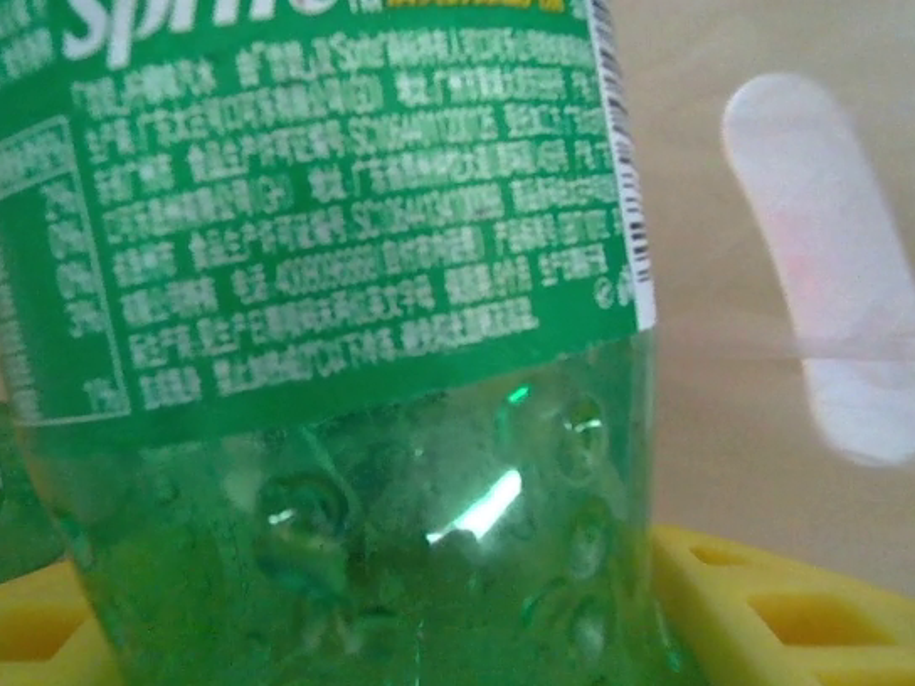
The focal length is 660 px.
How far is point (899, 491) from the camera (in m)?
0.129
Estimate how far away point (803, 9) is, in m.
0.132
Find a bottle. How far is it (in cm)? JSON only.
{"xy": [296, 180], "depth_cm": 5.5}
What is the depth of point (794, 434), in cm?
15.3
